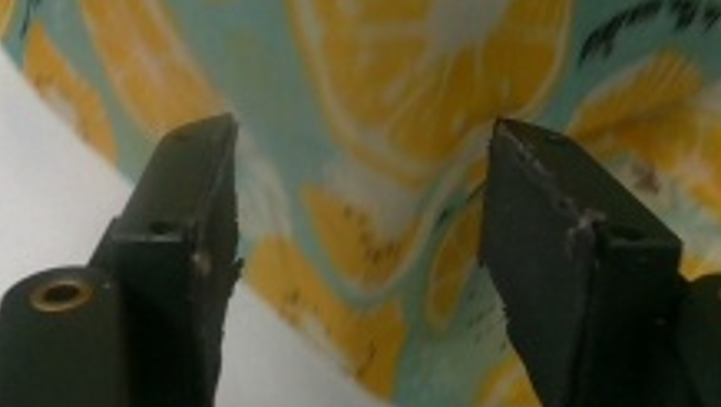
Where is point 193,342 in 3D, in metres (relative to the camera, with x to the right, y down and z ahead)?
(-0.017, 0.014, 0.073)

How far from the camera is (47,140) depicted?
0.711 ft

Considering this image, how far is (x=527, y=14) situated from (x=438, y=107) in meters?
0.02

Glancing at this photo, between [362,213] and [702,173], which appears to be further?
[702,173]

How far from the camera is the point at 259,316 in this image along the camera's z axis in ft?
0.62

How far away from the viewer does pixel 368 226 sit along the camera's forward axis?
13.6cm

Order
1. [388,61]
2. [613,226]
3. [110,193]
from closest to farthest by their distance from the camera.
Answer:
1. [613,226]
2. [388,61]
3. [110,193]

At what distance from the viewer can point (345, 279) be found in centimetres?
14.6

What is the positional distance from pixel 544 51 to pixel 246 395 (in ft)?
0.35

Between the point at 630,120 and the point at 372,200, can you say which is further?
the point at 630,120

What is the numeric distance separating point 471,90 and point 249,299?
9.6cm

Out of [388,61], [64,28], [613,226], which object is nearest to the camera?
[613,226]

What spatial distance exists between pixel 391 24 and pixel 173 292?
59 millimetres

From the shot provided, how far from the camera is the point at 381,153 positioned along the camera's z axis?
4.94 inches

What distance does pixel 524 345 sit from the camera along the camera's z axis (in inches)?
3.53

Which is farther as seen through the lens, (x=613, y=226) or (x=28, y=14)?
(x=28, y=14)

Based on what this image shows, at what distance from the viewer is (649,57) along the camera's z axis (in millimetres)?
154

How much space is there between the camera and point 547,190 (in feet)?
0.27

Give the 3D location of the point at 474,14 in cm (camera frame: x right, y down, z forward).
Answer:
(1.8, -3.0, 11.4)

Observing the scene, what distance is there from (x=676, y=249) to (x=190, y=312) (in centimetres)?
4.8

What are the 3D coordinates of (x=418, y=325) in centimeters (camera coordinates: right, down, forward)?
(1.2, 2.6, 16.1)

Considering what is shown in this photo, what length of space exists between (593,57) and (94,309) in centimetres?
10.9

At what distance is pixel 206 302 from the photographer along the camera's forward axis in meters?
0.07
